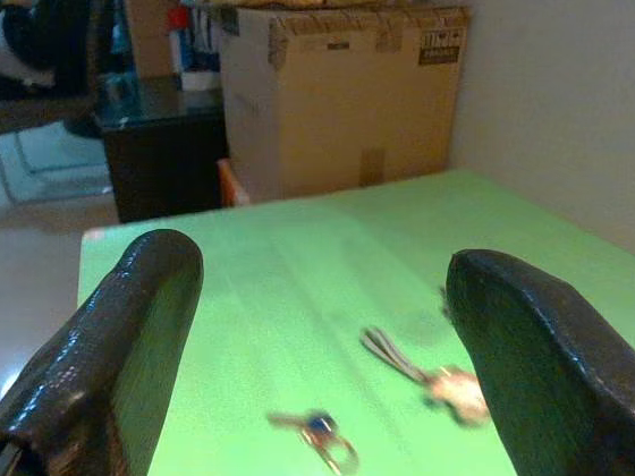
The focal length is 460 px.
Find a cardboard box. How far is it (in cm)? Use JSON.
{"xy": [365, 67], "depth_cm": 67.1}
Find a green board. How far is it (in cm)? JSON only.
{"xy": [306, 271], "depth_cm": 51.6}
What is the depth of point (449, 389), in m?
0.356
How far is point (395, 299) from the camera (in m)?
0.469
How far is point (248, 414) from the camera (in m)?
0.345
